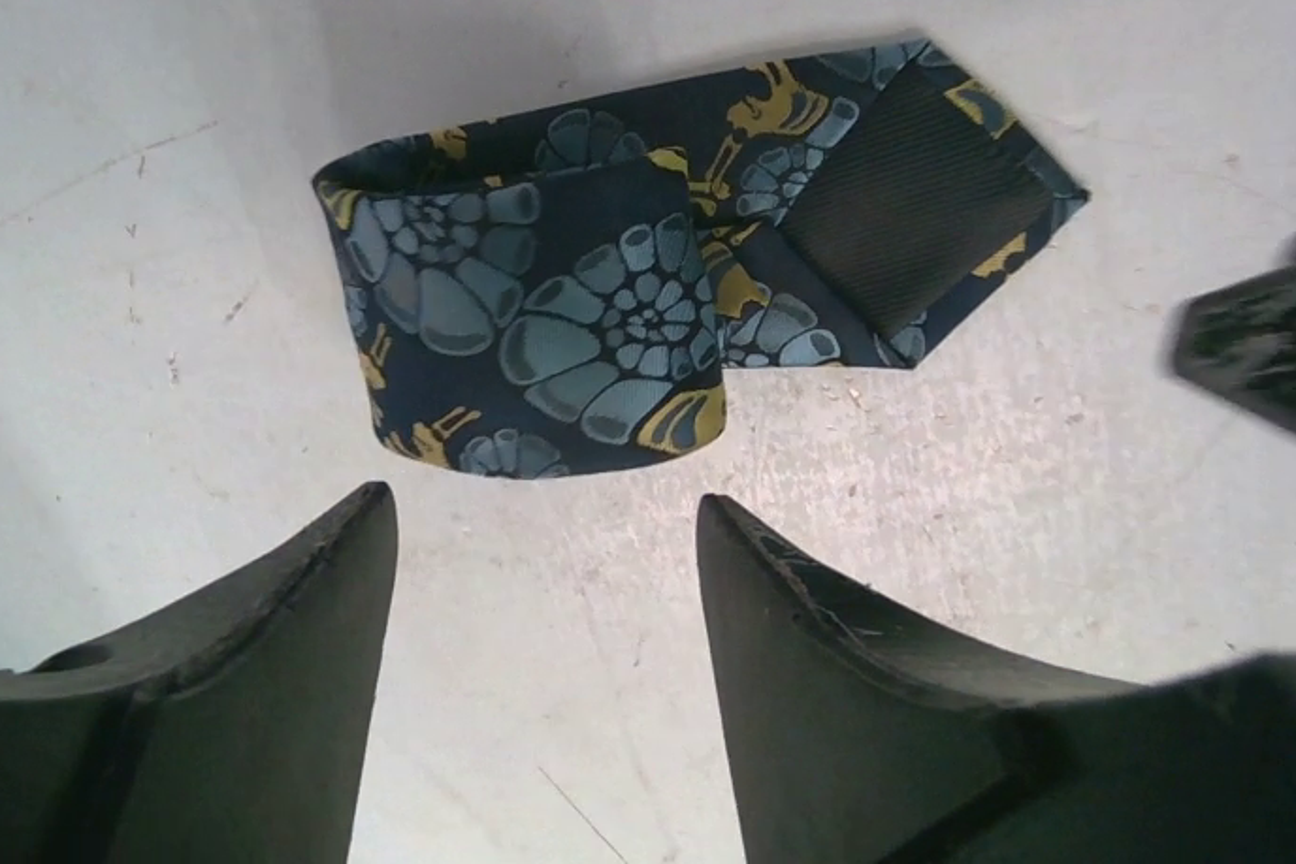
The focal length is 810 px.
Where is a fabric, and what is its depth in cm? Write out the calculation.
Pixel: (777, 213)
Edge pixels: (355, 336), (1078, 186)
Size in the image = sqrt((1078 - 355)**2 + (336 - 186)**2) = 738 px
True size ~ 17.4 cm
Distance from the camera = focal length * true size / size in the image = 810 * 17.4 / 738 = 19.1 cm
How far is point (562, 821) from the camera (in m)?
0.302
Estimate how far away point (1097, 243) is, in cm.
20.1
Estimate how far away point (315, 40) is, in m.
0.211
